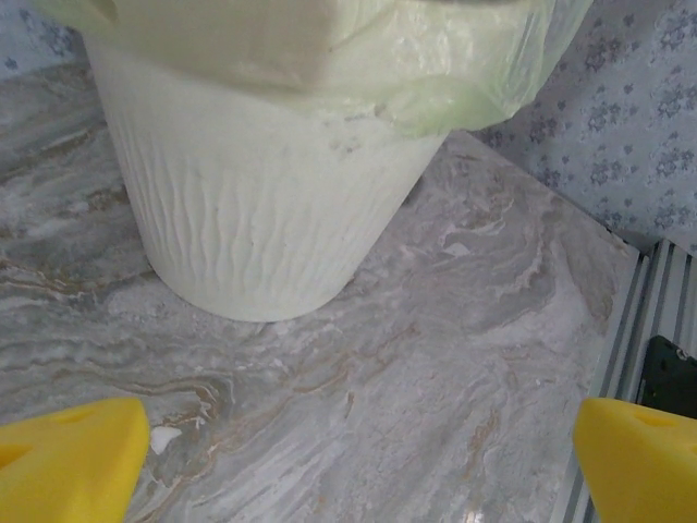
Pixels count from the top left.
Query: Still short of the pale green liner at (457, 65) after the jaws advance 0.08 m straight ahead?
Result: Yes
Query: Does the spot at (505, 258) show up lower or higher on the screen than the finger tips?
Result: Higher.
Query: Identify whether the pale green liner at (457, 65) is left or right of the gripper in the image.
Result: Right.
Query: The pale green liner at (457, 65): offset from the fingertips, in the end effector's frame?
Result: Right by 0.039 m, then up by 0.069 m, then forward by 0.120 m.
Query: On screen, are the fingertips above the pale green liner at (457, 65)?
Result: No.
